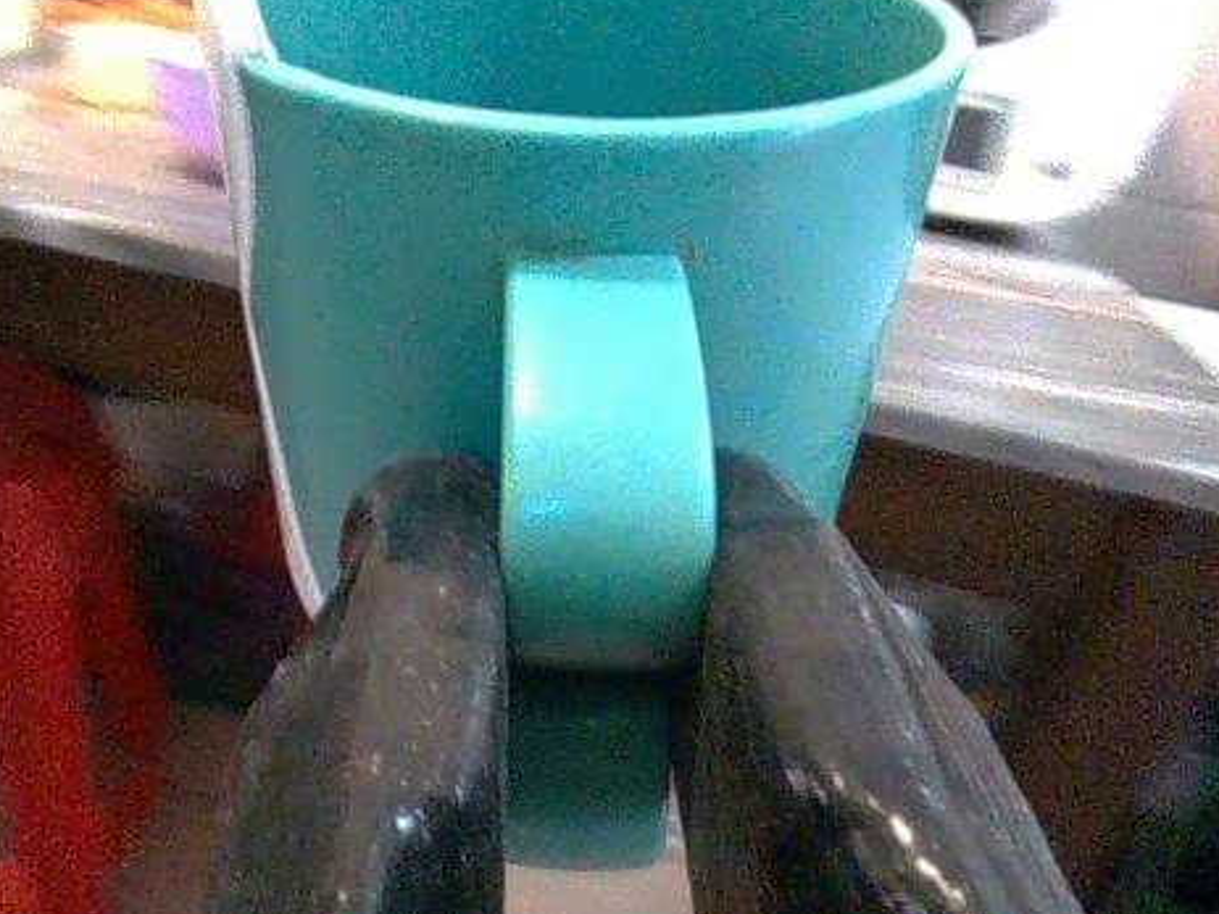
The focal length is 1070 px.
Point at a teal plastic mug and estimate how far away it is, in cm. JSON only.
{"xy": [591, 188], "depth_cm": 8.2}
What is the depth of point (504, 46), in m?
0.15
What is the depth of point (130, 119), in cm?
74.1
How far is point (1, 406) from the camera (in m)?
0.90
